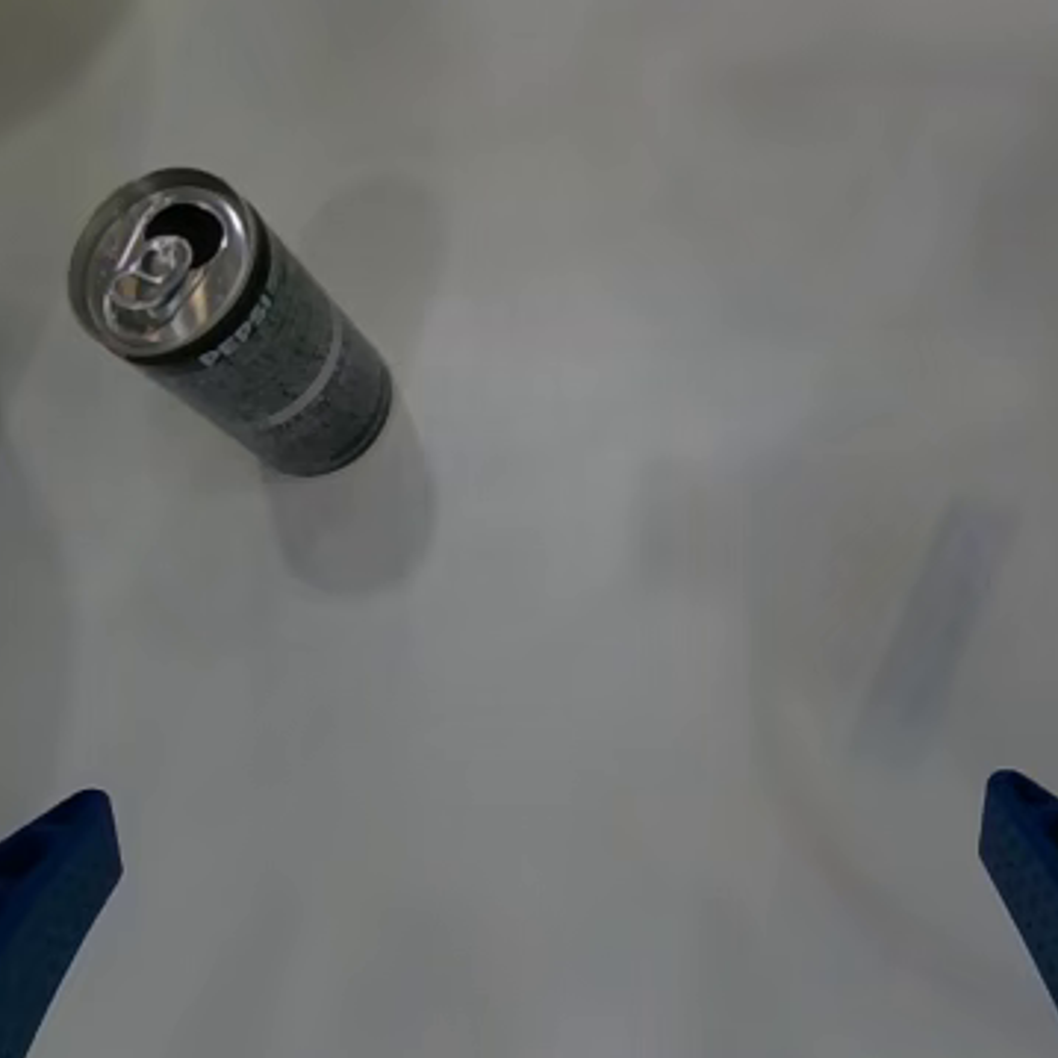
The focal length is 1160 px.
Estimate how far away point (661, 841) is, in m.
0.33
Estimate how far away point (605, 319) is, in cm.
37.6
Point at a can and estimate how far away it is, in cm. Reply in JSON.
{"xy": [190, 284], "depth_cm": 29.0}
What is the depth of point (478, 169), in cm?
40.2
